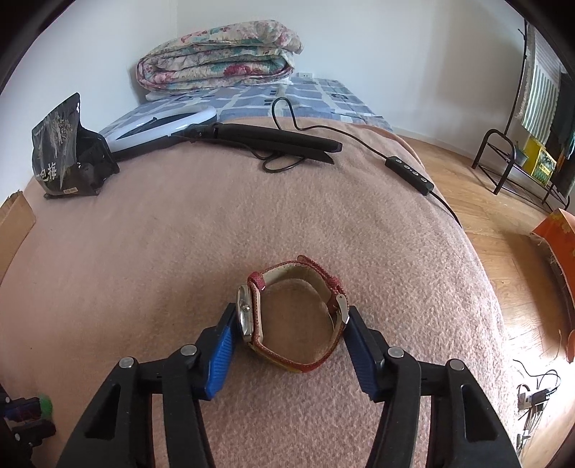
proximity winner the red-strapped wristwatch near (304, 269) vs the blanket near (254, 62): the red-strapped wristwatch
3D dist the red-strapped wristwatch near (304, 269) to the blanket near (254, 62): 0.973 metres
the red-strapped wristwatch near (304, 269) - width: 0.055 metres
